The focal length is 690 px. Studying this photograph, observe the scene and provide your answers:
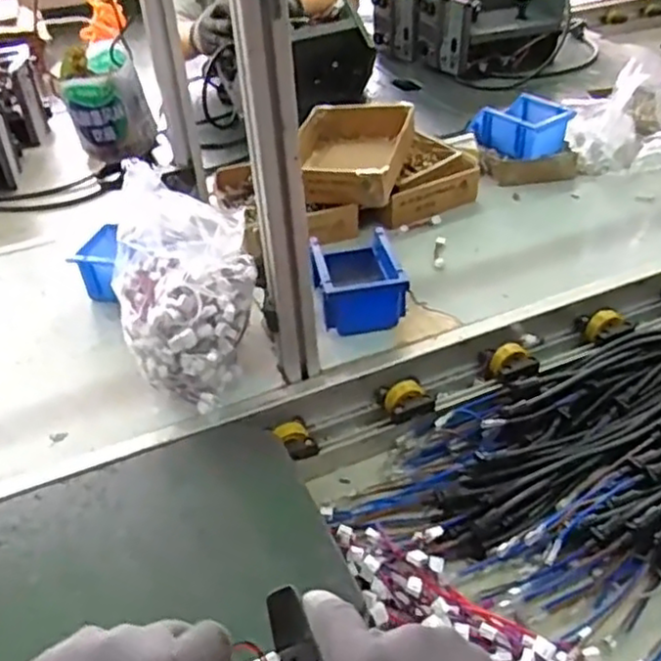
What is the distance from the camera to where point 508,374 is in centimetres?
83.2

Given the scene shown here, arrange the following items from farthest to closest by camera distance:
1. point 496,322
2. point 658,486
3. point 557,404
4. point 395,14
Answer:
point 395,14
point 496,322
point 557,404
point 658,486

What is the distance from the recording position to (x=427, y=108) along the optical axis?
1.467m

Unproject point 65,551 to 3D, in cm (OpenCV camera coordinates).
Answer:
(-24.3, 20.2, 63.5)

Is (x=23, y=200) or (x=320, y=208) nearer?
(x=320, y=208)

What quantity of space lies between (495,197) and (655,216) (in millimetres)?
246

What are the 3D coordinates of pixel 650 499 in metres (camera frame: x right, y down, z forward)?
(0.315, 0.166, 0.683)

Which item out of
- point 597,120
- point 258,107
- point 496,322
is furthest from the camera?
point 597,120

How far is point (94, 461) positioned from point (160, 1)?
2.069 ft

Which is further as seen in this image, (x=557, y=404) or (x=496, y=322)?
(x=496, y=322)

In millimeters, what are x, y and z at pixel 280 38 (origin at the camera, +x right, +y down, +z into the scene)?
(-41, -239, 569)

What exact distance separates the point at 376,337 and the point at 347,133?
0.476 metres

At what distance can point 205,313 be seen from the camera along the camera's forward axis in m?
0.731

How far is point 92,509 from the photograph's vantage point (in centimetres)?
67.4

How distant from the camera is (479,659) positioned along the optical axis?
311mm

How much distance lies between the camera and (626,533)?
0.661 m

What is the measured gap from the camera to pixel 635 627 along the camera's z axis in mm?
625

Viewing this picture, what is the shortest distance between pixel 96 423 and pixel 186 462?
0.412ft

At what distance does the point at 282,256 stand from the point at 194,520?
0.891 feet

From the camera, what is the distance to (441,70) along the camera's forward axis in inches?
61.88

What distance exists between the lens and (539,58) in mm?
1581

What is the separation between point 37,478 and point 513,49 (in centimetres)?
138.7

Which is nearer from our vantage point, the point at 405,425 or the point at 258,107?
the point at 258,107
